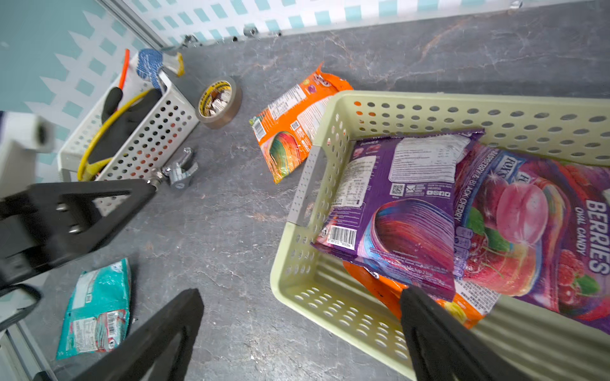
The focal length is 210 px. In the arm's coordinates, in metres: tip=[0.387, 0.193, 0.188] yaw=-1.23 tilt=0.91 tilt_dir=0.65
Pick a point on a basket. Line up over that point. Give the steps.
Basket: at (333, 291)
Where the gripper would land: (357, 290)
Gap right in the picture ~ -0.028 m
Gap up in the picture ~ -0.002 m
Picture right, in the arm's axes = (cos(yaw), sin(yaw)) = (cos(-1.23), sin(-1.23)) = (0.334, -0.942)
Picture up, in the arm's axes = (-sin(yaw), cos(yaw)) = (0.942, 0.334)
Move = gap right * picture right + gap up * picture up = -0.028 * (0.334, -0.942) + (-0.002) * (0.942, 0.334) = (-0.011, 0.026) m
Goal = tip + move = (0.387, 0.193) + (-0.011, 0.026) = (0.376, 0.219) m
Length of the move = sqrt((-0.011)**2 + 0.026**2) = 0.028 m
Lined up before moving (within 0.02 m)? 0.028 >= 0.02, so no
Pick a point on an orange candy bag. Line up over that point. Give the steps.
Orange candy bag: at (287, 124)
Where the gripper would land: (357, 290)
Gap right in the picture ~ -0.078 m
Gap up in the picture ~ 0.209 m
Picture right, in the arm's axes = (cos(yaw), sin(yaw)) = (cos(-1.23), sin(-1.23)) = (0.334, -0.942)
Picture up, in the arm's axes = (-sin(yaw), cos(yaw)) = (0.942, 0.334)
Move = gap right * picture right + gap up * picture up = -0.078 * (0.334, -0.942) + 0.209 * (0.942, 0.334) = (0.171, 0.143) m
Goal = tip + move = (0.387, 0.193) + (0.171, 0.143) = (0.558, 0.336) m
Length of the move = sqrt(0.171**2 + 0.143**2) = 0.223 m
Lined up before moving (within 0.02 m)? 0.223 >= 0.02, so no
